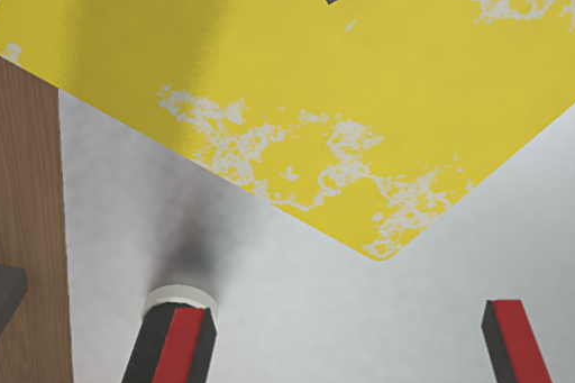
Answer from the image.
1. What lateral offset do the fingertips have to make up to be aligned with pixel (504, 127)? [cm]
15.8 to the right
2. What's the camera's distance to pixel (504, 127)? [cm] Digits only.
47.6
